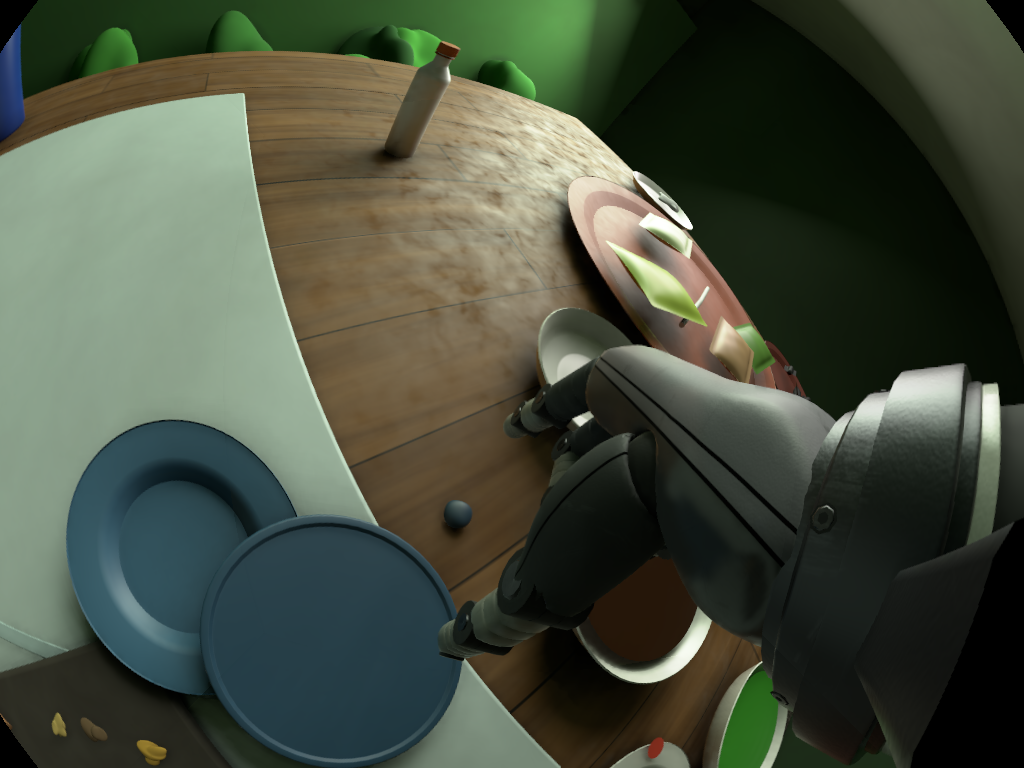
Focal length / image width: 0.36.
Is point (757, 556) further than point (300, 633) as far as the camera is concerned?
No

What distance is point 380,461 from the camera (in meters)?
0.250

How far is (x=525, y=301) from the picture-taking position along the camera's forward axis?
42.0 centimetres

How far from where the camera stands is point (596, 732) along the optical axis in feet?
0.690

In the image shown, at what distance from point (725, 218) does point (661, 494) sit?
10.055 ft

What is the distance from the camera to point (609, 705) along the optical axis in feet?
0.754

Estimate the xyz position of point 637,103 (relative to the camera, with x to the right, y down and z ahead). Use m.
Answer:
(1.090, -2.437, 2.412)

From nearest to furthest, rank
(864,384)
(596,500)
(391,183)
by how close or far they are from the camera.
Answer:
(596,500) → (391,183) → (864,384)

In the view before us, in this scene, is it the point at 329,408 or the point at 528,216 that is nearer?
the point at 329,408

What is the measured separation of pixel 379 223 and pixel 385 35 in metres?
1.592

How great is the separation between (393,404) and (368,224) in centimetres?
21.2

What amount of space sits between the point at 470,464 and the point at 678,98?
3.355 metres

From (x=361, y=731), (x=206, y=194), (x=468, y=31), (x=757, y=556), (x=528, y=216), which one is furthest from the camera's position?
(x=468, y=31)

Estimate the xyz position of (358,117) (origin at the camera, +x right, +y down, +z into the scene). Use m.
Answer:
(-0.249, -0.432, 0.450)

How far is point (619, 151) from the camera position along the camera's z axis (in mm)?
2718

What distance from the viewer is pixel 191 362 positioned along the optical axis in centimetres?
18.9

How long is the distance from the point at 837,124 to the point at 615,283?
286.6 centimetres

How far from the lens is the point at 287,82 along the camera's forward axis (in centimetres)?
41.3

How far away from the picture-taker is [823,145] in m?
1.535

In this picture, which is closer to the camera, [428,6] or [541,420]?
[541,420]

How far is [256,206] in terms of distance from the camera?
0.271 meters

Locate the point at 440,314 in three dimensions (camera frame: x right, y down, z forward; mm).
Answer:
(-69, -67, 344)

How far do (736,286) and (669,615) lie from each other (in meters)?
2.867
